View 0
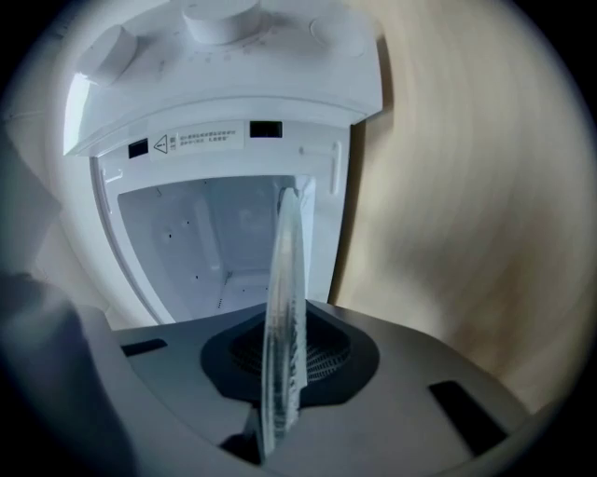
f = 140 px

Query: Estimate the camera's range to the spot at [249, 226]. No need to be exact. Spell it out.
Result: thirty-six centimetres
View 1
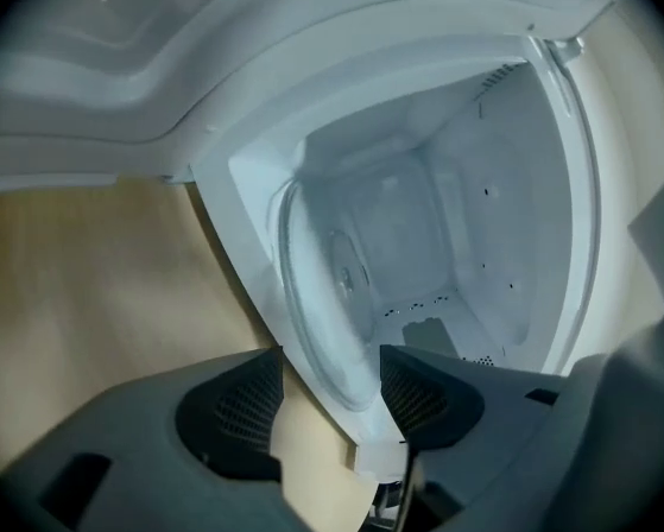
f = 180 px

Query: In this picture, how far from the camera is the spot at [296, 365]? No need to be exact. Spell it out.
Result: thirteen centimetres
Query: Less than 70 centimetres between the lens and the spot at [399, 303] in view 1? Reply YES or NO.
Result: YES
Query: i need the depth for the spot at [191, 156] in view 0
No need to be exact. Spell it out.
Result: eight centimetres
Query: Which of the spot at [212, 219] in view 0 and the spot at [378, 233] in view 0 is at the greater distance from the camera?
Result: the spot at [212, 219] in view 0
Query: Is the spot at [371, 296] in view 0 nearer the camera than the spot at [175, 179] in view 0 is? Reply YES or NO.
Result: NO
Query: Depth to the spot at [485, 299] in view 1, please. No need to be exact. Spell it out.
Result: twenty-two centimetres
